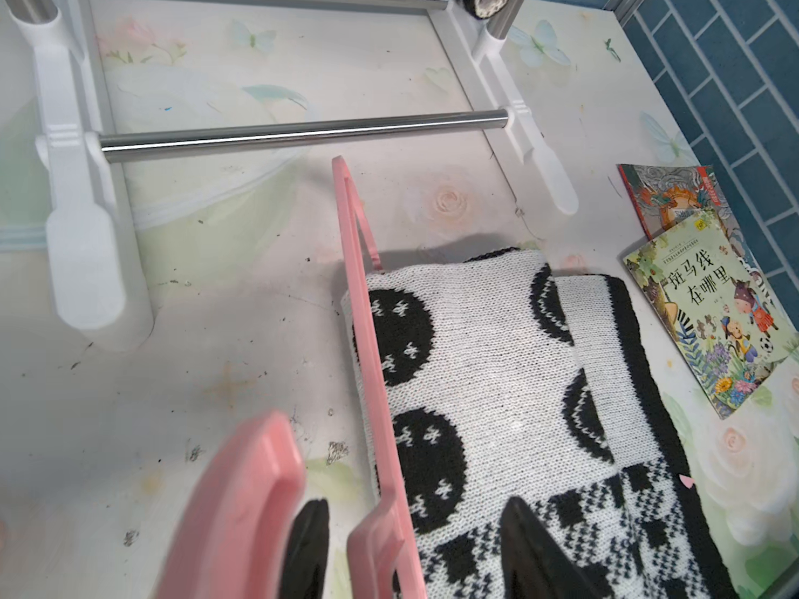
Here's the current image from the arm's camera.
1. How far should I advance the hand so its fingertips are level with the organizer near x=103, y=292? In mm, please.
about 116 millimeters
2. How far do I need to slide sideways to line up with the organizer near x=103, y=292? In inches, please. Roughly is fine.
7 inches left
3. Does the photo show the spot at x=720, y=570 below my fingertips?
yes
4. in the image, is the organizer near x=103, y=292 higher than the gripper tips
yes
